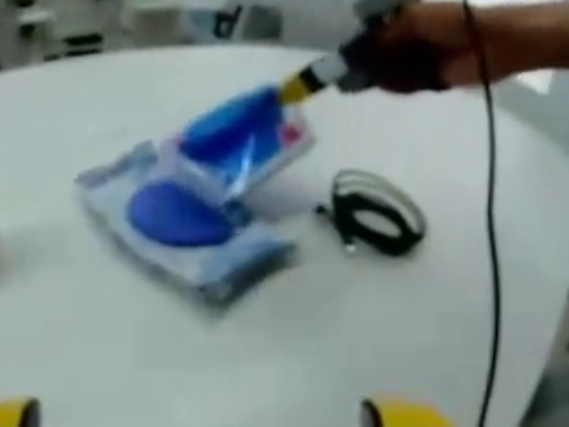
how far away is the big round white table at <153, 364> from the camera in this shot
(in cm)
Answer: The big round white table at <153, 364> appears at a camera distance of 20.5 cm.
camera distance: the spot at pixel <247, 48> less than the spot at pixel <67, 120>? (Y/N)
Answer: N.
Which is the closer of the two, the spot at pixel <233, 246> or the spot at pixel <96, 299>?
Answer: The spot at pixel <233, 246> and the spot at pixel <96, 299> differ in depth, and the closer of them is the spot at pixel <96, 299>.
